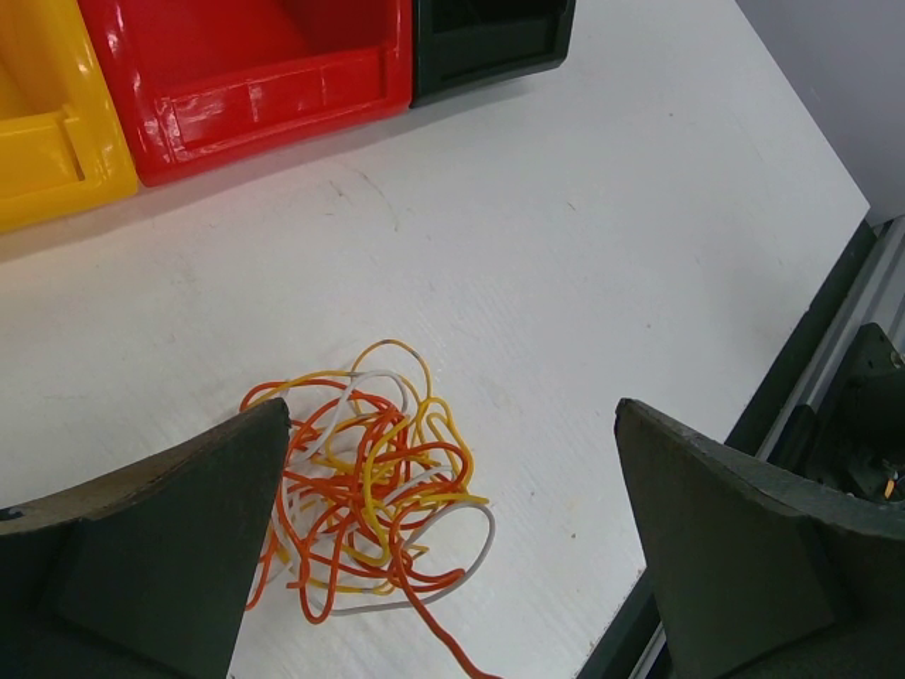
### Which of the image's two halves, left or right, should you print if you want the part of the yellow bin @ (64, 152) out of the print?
Right.

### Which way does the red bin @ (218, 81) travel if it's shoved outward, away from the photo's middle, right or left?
Left.

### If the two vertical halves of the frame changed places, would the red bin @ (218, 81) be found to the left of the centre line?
No.

